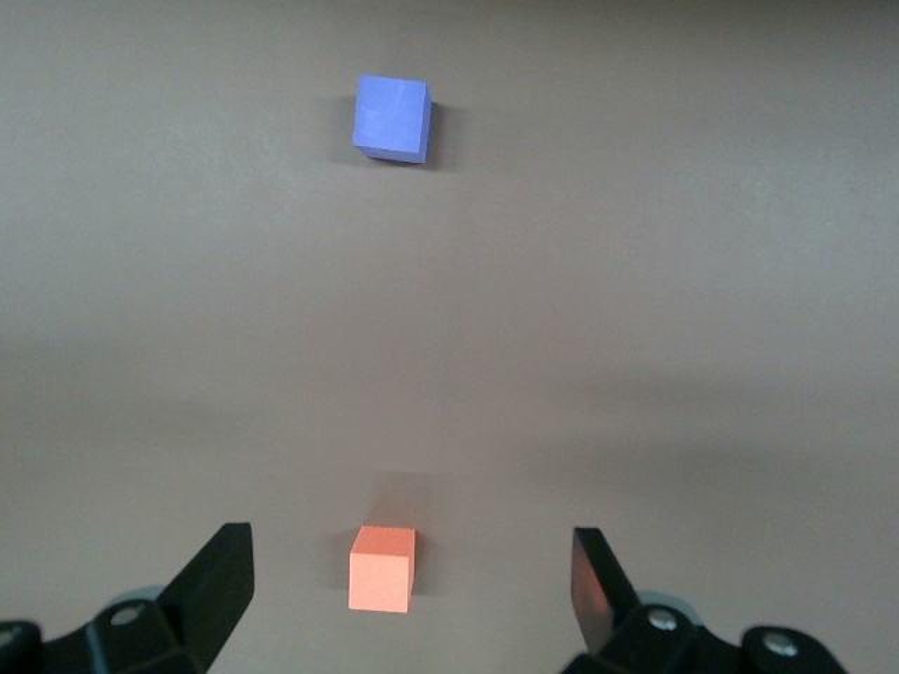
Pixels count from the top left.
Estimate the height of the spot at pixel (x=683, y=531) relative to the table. It's 0 mm up.
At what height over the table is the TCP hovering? The drop is 402 mm.
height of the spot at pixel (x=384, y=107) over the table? Its height is 55 mm.
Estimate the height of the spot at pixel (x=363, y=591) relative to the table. Its height is 55 mm.
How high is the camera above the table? The camera is at 553 mm.
